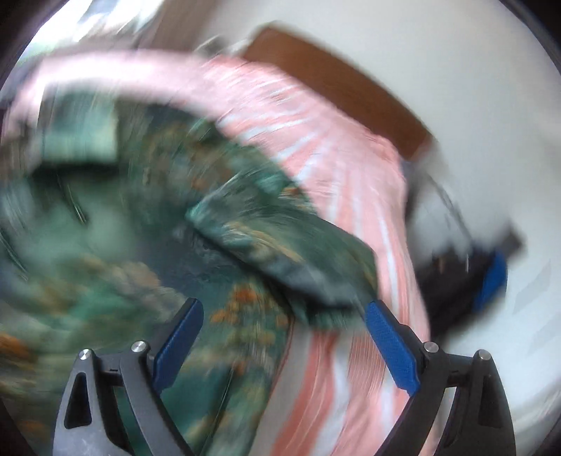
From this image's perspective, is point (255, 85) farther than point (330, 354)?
Yes

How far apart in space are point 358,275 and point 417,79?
2136mm

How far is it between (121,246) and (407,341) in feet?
0.72

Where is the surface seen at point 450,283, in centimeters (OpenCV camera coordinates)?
(122.0, 31.4, 120.3)

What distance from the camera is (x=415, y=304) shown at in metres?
0.44

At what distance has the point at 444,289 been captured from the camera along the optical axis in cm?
122.2

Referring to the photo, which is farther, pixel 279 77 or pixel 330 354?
pixel 279 77

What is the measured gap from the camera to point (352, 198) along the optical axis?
67.9 centimetres

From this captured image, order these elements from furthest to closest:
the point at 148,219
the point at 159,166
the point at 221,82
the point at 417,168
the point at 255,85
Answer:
the point at 417,168
the point at 255,85
the point at 221,82
the point at 159,166
the point at 148,219

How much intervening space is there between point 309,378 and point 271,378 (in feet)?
0.23

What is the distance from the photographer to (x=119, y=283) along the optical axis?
13.5cm

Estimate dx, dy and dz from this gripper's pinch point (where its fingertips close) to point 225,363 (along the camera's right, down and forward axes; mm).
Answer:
(-46, 60, 17)

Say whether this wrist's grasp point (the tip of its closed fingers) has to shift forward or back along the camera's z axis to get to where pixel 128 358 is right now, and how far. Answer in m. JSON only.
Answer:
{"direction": "back", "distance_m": 0.073}

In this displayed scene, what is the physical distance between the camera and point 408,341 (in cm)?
7.5

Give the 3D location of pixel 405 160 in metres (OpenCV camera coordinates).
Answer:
(1.050, -0.691, 1.547)

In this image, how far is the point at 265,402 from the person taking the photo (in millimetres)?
140

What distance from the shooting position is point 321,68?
1.37 metres

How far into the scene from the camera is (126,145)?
0.22m

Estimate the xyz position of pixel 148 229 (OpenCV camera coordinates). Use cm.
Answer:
(-13.3, -1.1, 18.4)

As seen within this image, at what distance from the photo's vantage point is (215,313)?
6.76 inches

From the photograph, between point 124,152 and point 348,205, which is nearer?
point 124,152

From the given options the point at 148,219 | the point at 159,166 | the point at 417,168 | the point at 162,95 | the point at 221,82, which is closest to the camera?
the point at 148,219

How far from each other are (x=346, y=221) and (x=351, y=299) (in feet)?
1.14

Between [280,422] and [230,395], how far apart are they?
0.07m

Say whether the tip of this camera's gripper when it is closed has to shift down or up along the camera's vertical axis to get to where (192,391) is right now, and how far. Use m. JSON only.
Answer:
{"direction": "down", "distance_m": 0.072}

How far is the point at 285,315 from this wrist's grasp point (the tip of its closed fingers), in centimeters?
9.6

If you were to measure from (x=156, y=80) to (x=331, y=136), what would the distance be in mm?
1065
